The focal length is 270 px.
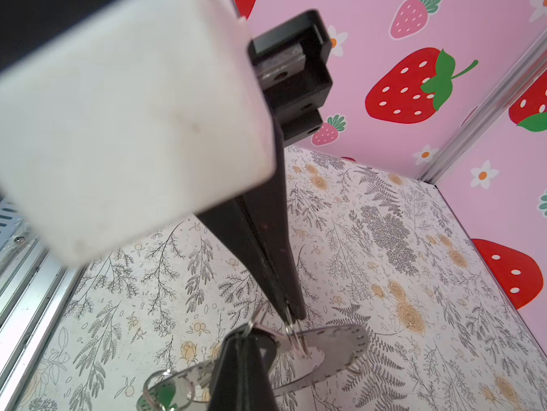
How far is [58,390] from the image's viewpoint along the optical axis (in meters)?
0.24

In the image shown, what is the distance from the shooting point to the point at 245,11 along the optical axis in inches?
21.05

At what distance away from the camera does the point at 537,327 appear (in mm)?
551

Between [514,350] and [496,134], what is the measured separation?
437 mm

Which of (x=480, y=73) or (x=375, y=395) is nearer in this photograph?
(x=375, y=395)

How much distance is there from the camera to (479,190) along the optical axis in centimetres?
69.8

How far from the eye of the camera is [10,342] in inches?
9.60

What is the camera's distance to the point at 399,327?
1.413ft

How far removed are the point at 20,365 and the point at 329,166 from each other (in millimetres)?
609

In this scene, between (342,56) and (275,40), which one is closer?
(275,40)

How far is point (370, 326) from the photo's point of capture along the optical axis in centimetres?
41.3

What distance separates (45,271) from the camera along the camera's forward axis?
0.29 metres

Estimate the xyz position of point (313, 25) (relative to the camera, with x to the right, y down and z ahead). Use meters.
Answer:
(0.013, -0.059, 0.096)

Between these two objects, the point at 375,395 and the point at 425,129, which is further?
the point at 425,129

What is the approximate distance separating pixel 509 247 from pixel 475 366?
29.6cm

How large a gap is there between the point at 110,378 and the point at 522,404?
535 millimetres

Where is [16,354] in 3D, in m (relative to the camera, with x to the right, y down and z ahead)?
(-0.250, 0.136, 0.240)
